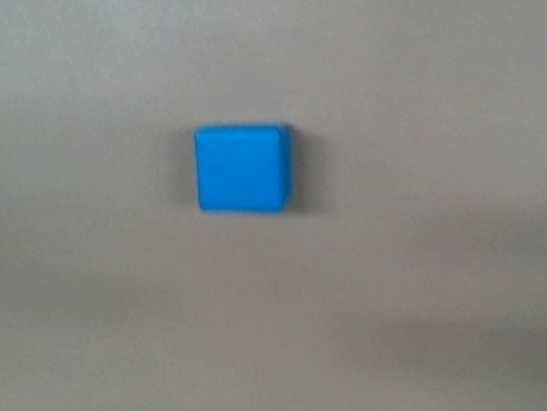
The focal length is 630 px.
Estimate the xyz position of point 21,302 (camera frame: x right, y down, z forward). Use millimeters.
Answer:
(-178, 70, 463)

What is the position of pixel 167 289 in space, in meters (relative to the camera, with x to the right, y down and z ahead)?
(-0.072, 0.059, 0.445)

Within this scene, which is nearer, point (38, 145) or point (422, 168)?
point (422, 168)

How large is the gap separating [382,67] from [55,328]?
29.2cm

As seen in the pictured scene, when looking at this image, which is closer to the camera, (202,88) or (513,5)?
(513,5)

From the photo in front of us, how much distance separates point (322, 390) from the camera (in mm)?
442

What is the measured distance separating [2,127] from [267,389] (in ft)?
0.834

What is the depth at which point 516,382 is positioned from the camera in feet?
1.376

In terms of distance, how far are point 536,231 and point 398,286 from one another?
98 millimetres

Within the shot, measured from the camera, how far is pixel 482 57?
0.384m

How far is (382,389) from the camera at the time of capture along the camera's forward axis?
1.427 feet

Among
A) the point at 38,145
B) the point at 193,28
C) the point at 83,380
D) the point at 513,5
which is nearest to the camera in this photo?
the point at 513,5

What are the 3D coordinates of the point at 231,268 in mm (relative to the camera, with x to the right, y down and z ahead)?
(-28, 44, 435)

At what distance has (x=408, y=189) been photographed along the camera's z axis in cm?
40.6

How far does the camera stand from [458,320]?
41.8cm

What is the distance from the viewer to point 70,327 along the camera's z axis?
0.461m

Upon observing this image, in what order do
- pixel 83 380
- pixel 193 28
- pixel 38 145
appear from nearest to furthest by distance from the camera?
1. pixel 193 28
2. pixel 38 145
3. pixel 83 380

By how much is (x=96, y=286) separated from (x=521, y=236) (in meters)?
0.294

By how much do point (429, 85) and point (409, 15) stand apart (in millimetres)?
45

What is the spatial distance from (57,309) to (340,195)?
0.217m

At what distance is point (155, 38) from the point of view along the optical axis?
41.3 centimetres

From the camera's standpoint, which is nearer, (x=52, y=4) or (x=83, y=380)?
(x=52, y=4)

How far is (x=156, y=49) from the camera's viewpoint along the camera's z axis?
0.414 m
